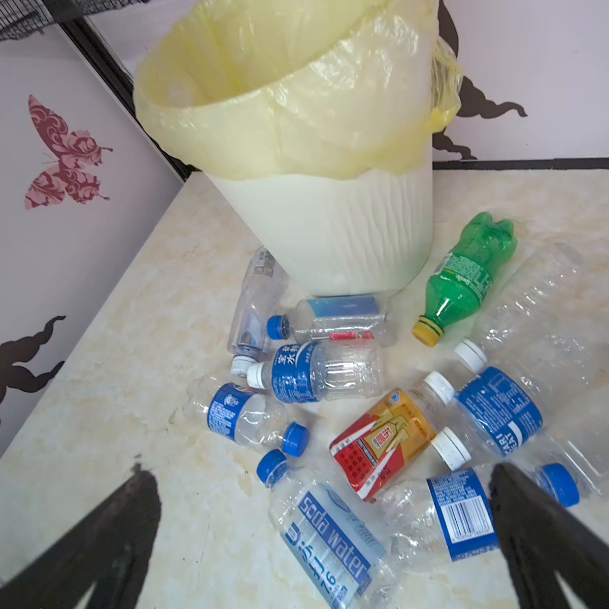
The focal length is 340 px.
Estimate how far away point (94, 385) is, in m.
0.555
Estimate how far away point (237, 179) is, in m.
0.282
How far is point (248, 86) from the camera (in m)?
0.424
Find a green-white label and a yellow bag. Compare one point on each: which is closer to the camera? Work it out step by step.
Green-white label: at (457, 265), depth ≈ 37.7 cm
Yellow bag: at (312, 87), depth ≈ 21.0 cm
Depths: 21.0 < 37.7
Answer: yellow bag
